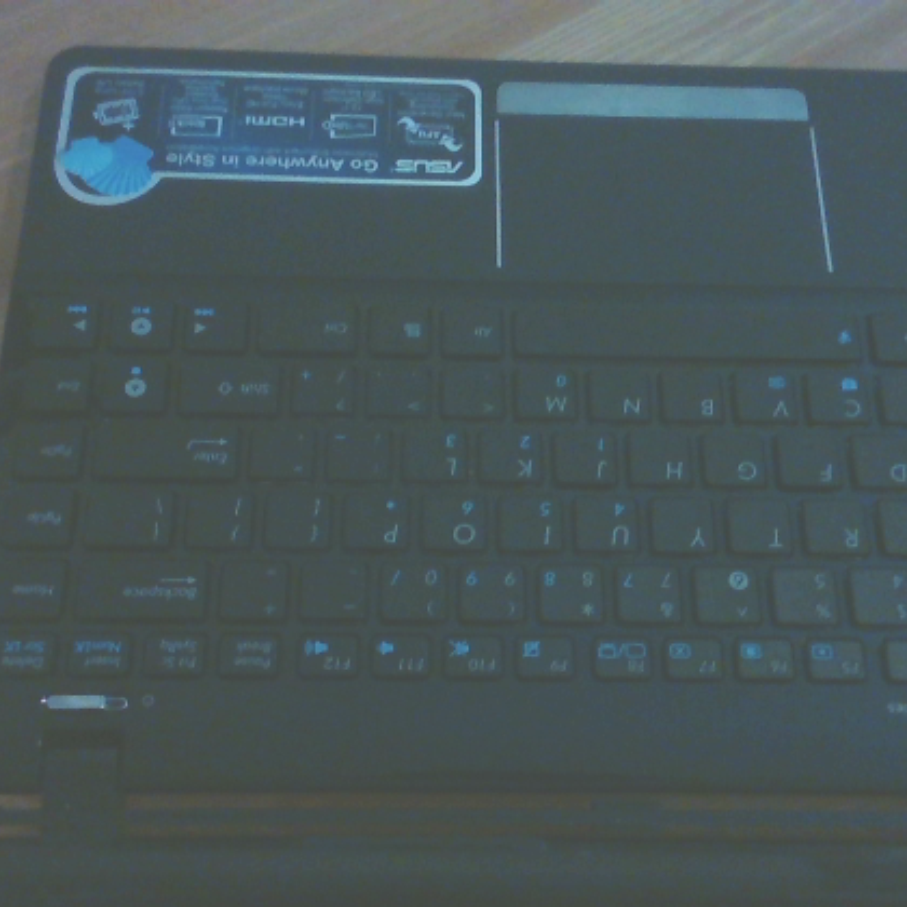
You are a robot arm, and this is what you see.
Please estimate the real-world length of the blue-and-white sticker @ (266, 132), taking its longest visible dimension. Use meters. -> Around 0.11 meters.
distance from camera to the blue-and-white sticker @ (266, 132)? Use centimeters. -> Around 33 centimeters.
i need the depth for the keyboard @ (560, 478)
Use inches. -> Around 12 inches.
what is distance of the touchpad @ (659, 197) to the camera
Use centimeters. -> Around 33 centimeters.
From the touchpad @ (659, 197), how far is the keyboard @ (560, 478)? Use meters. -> Around 0.08 meters.
